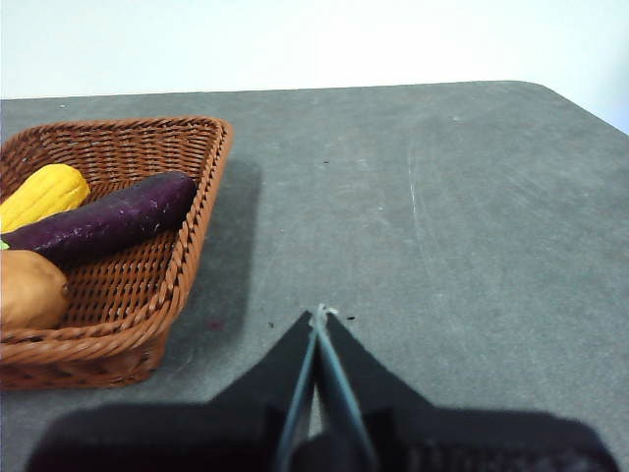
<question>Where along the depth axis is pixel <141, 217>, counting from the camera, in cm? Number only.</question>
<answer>32.3</answer>
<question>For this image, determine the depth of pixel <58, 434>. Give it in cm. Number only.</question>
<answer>5.3</answer>
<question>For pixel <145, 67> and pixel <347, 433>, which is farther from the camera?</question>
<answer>pixel <145, 67></answer>
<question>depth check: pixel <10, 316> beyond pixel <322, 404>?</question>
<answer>yes</answer>
